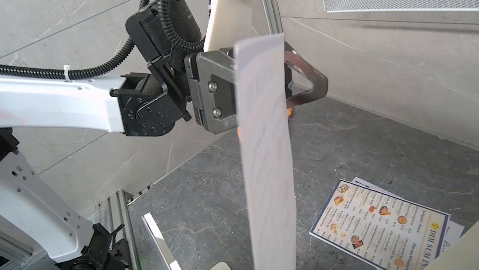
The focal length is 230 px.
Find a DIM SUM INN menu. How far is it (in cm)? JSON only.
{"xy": [384, 229], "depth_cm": 43.3}
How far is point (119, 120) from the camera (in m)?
0.288
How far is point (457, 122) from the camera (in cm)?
51.6
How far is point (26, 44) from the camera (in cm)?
54.3
